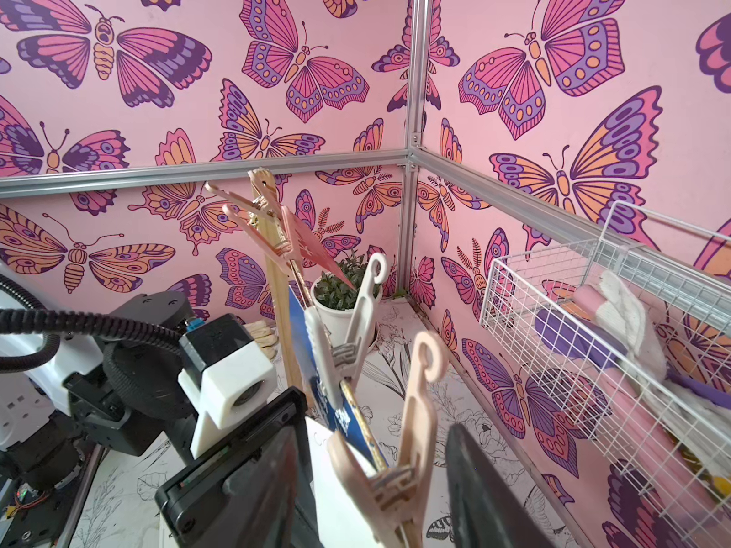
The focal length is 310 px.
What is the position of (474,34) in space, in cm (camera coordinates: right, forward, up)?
(19.5, 53.6, 39.6)

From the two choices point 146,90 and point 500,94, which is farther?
point 146,90

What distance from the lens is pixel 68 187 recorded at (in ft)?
1.953

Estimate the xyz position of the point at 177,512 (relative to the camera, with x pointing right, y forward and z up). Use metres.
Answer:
(-0.104, 0.175, -0.124)

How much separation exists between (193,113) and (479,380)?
79.6 centimetres

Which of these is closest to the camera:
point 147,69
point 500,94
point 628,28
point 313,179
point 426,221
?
point 628,28

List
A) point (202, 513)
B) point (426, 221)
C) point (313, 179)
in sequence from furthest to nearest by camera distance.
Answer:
point (426, 221)
point (313, 179)
point (202, 513)

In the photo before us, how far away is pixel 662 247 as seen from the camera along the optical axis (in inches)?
13.05

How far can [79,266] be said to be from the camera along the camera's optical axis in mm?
683

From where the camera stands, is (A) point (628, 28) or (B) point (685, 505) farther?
(A) point (628, 28)

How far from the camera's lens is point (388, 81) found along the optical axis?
0.702 metres

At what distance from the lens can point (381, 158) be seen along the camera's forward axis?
0.760m

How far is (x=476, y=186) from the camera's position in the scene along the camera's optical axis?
557mm

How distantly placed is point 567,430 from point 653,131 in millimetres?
406

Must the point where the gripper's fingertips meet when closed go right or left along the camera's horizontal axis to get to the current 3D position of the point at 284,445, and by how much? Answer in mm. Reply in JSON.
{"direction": "left", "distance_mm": 25}

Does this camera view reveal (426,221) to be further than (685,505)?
Yes

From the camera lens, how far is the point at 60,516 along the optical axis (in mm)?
486

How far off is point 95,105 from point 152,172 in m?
0.131

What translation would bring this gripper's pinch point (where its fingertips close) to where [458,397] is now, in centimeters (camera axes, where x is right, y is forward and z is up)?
(19.5, 56.1, -19.5)

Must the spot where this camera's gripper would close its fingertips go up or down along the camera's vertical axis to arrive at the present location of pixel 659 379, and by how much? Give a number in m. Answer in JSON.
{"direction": "down", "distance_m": 0.028}

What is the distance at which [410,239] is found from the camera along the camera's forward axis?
89.6cm

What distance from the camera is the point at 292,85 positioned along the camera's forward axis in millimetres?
648

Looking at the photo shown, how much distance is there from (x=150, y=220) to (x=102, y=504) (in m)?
0.489

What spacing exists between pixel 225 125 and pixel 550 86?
597mm

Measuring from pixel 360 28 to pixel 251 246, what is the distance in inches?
20.45

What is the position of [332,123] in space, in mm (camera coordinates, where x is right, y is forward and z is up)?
(-75, 708, 323)

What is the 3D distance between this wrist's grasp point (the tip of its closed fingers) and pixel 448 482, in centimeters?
2.5
